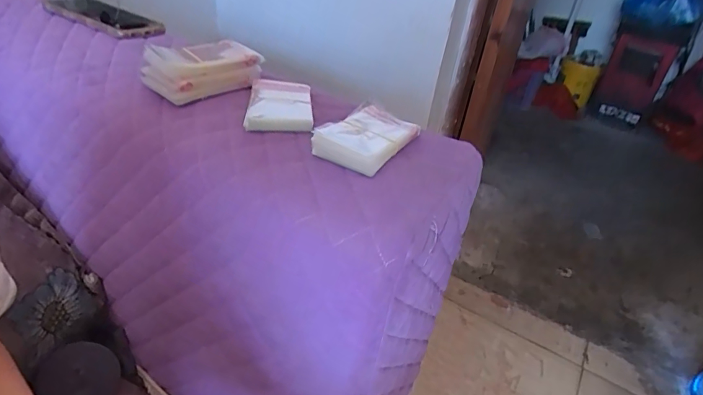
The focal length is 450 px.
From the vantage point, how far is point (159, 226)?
0.45 meters

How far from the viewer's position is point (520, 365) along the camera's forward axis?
45.32 inches

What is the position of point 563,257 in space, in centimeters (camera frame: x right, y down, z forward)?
(70.4, 19.8, 148.6)

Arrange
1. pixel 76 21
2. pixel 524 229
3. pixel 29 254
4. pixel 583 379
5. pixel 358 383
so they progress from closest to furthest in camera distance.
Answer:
1. pixel 358 383
2. pixel 29 254
3. pixel 76 21
4. pixel 583 379
5. pixel 524 229

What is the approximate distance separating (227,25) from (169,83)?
3.312 feet

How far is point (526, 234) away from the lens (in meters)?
1.54

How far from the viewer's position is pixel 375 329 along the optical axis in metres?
0.36

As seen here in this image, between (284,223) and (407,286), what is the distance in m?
0.11

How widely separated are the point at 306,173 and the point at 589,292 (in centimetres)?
126.7

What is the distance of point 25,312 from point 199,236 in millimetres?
229

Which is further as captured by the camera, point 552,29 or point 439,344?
point 552,29

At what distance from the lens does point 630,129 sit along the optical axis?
2221 mm

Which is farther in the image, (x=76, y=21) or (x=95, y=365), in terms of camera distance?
(x=76, y=21)

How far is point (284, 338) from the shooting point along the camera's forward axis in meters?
0.39

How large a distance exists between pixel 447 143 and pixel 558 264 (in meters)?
1.21

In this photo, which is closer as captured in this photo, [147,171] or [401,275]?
[401,275]

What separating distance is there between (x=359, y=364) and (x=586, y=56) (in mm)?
2199

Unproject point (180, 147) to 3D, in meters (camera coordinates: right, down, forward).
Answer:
(-0.164, -0.048, 0.430)

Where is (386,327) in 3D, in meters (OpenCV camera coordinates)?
(0.028, 0.105, 0.363)

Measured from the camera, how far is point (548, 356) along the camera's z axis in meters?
1.18

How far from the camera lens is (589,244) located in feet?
4.78

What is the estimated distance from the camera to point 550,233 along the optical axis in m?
1.51

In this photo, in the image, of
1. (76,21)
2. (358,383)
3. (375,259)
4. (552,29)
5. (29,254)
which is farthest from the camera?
(552,29)
